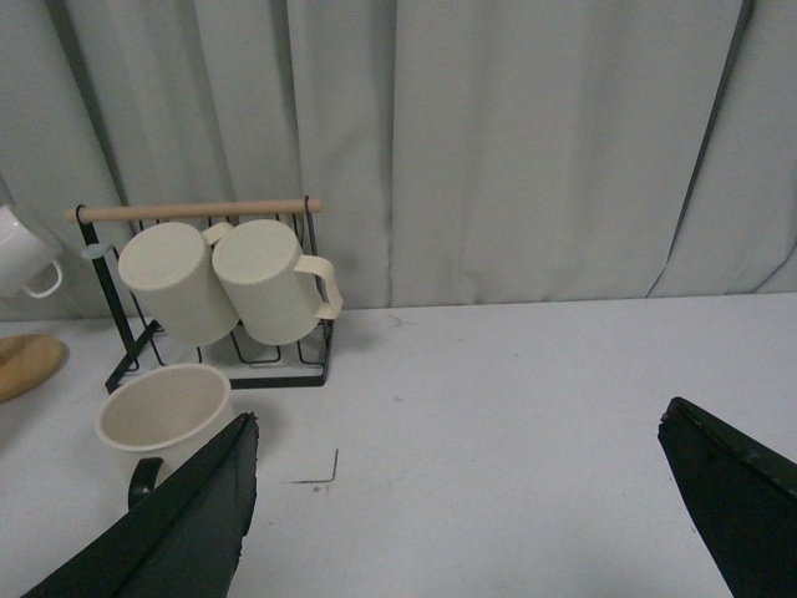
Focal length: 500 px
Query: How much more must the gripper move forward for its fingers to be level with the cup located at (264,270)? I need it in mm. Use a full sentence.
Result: Looking down the gripper's axis, the fingertips are behind the cup located at (264,270) by 294 mm.
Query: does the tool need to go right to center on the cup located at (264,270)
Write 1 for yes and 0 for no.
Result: 0
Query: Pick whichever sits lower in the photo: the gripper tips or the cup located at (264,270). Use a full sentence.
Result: The gripper tips are lower in the photo.
